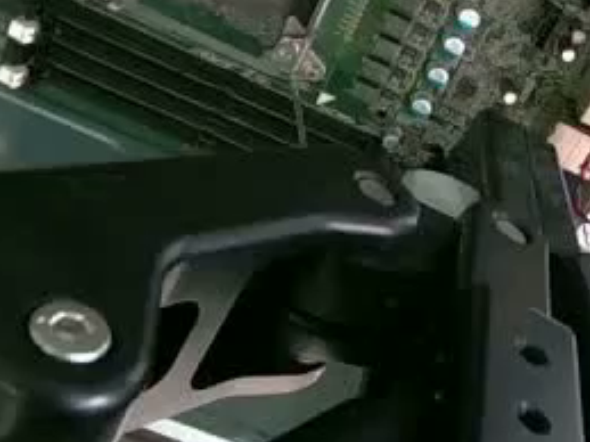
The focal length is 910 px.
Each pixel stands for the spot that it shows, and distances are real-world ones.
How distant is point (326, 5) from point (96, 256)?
27.5 cm

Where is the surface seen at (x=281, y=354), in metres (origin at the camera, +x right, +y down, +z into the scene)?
(-0.001, 0.016, 0.110)

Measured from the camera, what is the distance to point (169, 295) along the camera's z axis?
0.301 feet

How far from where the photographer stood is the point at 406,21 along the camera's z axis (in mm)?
342

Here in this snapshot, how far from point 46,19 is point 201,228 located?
296mm

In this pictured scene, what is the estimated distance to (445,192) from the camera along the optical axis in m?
0.132

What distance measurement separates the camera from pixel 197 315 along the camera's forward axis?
0.098 meters

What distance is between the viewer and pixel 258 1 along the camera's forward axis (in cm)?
35.3

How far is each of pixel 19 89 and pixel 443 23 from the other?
0.579 ft

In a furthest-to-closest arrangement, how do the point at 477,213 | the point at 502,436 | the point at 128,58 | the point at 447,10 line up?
the point at 128,58 → the point at 447,10 → the point at 477,213 → the point at 502,436

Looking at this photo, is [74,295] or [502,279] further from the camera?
[502,279]

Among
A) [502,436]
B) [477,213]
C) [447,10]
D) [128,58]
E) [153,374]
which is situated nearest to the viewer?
[502,436]

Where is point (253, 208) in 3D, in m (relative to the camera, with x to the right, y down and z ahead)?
(-0.004, -0.001, 0.101)

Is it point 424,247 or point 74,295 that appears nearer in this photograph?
point 74,295

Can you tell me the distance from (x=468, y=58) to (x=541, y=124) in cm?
4.1

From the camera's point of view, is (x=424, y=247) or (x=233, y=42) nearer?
(x=424, y=247)

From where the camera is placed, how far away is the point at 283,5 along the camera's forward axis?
0.352m

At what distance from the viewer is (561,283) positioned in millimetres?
119

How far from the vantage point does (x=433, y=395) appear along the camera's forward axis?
3.51 inches

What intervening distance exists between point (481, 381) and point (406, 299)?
2.9 cm

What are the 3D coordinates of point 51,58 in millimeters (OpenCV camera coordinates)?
(-96, -65, 380)

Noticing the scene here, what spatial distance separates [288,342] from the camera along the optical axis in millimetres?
110

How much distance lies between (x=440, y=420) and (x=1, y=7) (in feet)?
1.097
